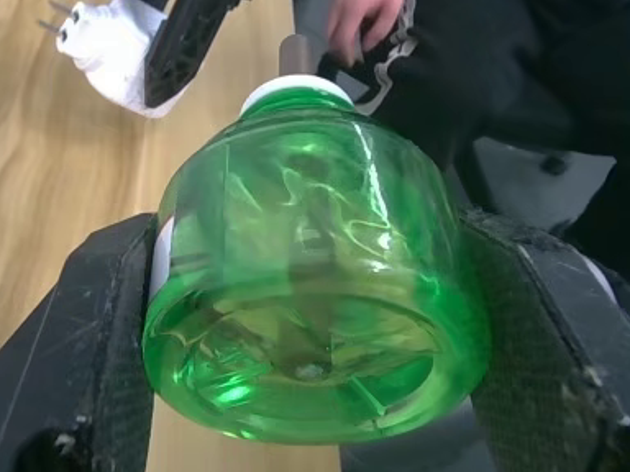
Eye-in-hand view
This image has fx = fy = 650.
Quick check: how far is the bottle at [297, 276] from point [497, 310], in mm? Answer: 25 mm
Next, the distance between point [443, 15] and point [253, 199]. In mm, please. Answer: 849 mm
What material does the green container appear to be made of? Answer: The green container appears to be made of translucent plastic.
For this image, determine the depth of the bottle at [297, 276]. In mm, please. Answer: 71 mm
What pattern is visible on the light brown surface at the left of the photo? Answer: The surface shows a streaked wood-grain pattern.
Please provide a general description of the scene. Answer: A translucent green bottle is held between two dark gripper fingers, with its base facing the camera. Behind it are a light wood-grain surface, a white object with two prongs, and a person's hand near dark clothing.
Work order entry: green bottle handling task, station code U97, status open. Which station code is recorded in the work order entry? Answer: Station code U97
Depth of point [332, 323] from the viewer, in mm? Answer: 77 mm
